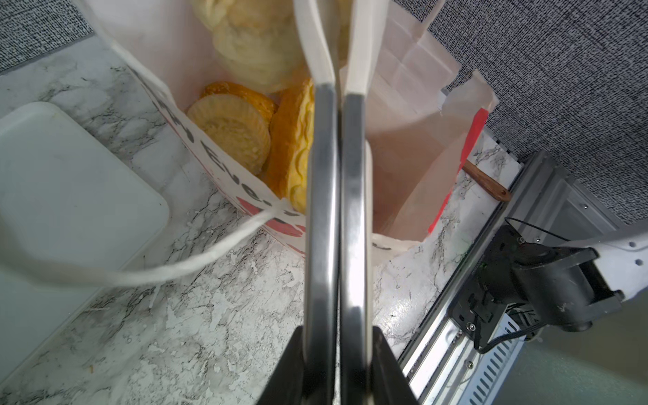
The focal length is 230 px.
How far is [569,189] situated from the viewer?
0.463 metres

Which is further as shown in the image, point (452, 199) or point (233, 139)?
point (452, 199)

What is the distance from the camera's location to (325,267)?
0.066 m

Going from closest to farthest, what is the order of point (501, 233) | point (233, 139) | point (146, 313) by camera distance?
point (233, 139) → point (146, 313) → point (501, 233)

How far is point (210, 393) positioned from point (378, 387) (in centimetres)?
33.1

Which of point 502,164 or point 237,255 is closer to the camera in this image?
point 237,255

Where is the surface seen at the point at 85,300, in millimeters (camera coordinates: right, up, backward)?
(-295, -113, -300)

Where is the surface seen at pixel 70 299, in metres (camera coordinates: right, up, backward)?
(-0.311, -0.111, -0.298)

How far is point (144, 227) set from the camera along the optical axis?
0.332 meters

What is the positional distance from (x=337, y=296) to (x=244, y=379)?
1.033 feet

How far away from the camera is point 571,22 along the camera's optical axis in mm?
357

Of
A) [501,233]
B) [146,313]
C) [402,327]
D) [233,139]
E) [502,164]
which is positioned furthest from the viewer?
[502,164]

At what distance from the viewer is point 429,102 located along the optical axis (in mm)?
182

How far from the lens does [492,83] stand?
0.485 meters

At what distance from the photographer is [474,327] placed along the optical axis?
34.8cm

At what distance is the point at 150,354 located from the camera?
29.3 cm

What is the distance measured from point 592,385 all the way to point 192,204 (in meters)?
0.691

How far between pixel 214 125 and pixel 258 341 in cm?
26.3

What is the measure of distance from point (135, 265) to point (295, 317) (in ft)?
0.729

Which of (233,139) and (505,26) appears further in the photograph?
(505,26)

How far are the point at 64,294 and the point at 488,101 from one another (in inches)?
18.90

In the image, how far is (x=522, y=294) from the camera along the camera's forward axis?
306 millimetres

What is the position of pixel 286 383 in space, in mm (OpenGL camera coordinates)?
(-10, -45, -61)
